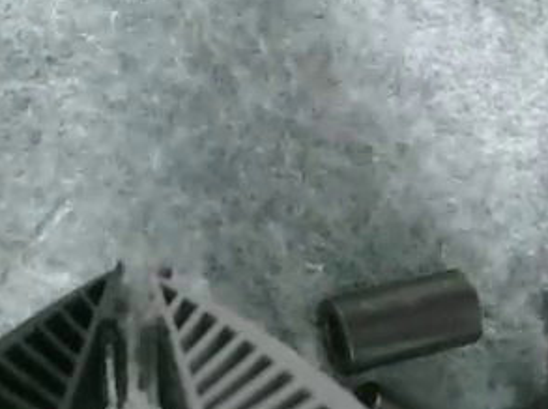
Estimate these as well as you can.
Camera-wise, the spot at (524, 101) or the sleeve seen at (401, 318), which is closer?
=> The sleeve seen at (401, 318), by the look of it.
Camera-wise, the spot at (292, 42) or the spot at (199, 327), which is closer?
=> The spot at (199, 327), by the look of it.
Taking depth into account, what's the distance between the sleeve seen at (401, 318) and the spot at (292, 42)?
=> Somewhere around 74mm.
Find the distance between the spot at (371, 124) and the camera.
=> 217mm or so.
